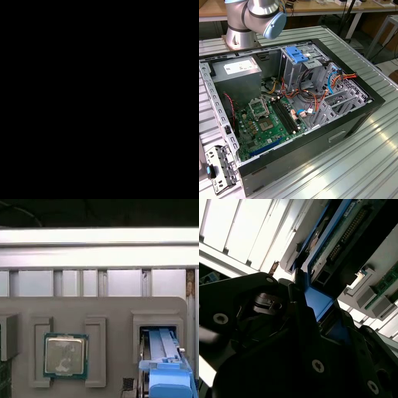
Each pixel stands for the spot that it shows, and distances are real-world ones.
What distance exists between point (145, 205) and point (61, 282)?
861 mm

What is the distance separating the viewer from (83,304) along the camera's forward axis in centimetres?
27.4

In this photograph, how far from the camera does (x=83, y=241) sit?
277mm

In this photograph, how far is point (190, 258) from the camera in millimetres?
268

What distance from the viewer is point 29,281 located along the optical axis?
0.946 ft

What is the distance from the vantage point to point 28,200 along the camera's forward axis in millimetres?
1127

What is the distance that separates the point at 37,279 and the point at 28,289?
0.01 meters

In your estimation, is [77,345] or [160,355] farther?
[77,345]

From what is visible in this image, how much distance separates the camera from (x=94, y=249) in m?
0.28

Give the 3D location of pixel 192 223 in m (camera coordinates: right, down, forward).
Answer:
(0.330, -0.268, 1.044)

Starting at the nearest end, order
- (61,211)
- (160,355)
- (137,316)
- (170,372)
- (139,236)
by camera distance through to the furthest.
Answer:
1. (170,372)
2. (160,355)
3. (137,316)
4. (139,236)
5. (61,211)

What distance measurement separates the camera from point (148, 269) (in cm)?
27.4

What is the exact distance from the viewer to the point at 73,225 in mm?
1108

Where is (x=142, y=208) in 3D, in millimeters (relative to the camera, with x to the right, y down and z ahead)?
(153, -320, 1064)

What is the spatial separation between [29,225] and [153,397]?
1086 mm

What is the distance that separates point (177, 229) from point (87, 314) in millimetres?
110

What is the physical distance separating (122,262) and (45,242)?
0.07m

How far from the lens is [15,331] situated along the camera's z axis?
27.6 centimetres

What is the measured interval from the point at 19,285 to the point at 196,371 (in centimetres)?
17.8

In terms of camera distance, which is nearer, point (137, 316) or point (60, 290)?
point (137, 316)

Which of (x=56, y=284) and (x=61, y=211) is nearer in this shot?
(x=56, y=284)

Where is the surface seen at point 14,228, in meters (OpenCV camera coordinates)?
(-0.076, -0.063, 0.285)

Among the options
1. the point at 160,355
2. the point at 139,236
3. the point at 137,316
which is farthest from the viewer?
the point at 139,236
